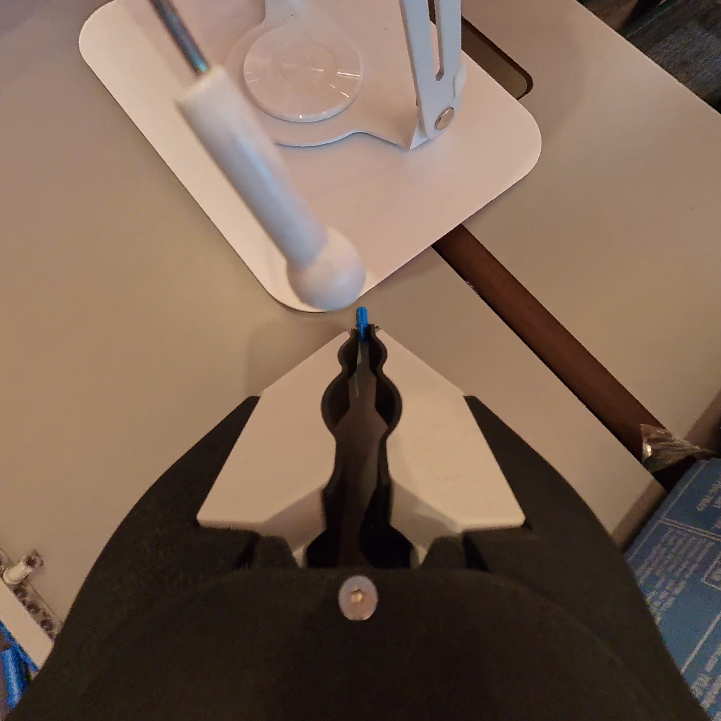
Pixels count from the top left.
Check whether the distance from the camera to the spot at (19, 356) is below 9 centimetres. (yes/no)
No

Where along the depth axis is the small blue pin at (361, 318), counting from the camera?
Approx. 15.1 centimetres

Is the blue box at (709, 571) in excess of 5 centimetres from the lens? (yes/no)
Yes

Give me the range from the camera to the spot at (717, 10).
Approx. 119.7 centimetres

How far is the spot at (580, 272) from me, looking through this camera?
Approx. 16.5 centimetres

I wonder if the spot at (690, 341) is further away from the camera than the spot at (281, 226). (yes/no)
Yes

